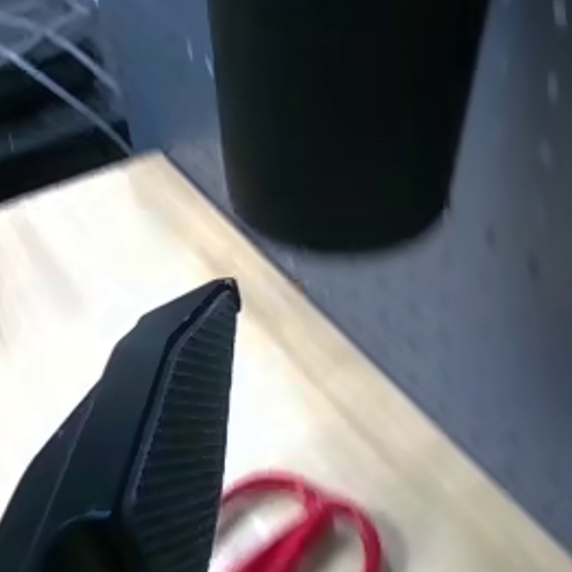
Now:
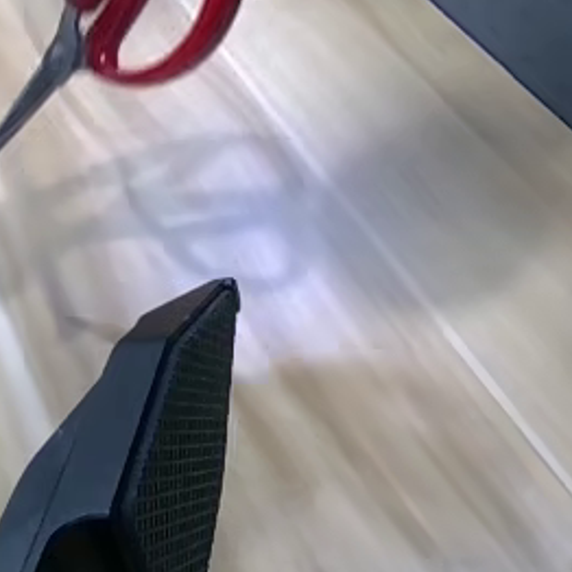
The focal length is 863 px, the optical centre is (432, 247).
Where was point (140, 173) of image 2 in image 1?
hidden
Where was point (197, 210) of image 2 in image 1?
hidden
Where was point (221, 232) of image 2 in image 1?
hidden
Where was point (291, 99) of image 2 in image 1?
hidden
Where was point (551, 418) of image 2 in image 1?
out of view
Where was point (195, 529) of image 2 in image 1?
on the gripper
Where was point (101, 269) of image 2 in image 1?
out of view
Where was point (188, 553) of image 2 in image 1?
on the gripper
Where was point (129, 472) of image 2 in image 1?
on the gripper
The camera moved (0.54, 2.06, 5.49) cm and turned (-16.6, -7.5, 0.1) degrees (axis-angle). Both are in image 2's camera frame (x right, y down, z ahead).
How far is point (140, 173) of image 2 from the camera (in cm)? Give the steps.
Same point in image 1: hidden, so can't triangulate
Estimated depth ~ 36.2 cm
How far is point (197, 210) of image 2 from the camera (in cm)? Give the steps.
Same point in image 1: hidden, so can't triangulate
Estimated depth ~ 34.9 cm
